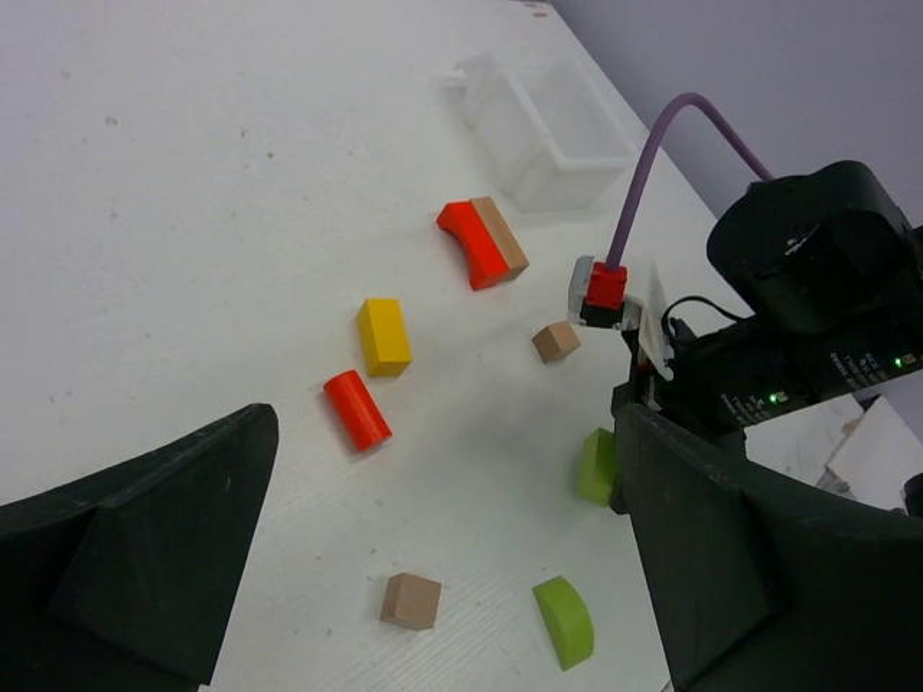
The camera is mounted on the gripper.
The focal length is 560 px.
Only counting the approach direction, the brown cube at <411, 600> is forward of the fingertip plane by 1.0 in.
The lateral move that lines the hand up with the red cylinder at <356, 411> is 2.6 in left.
Distance from the claw tips to the half-round at <563, 622> is estimated at 10.8 in.
Distance from the fingertips to the yellow block at <385, 336>: 10.2 in.
From the fingertips, the distance to the red arch at <469, 245> comes to 14.0 in.
The fingertips would draw even with the red cylinder at <356, 411> after a forward move of 5.3 in.
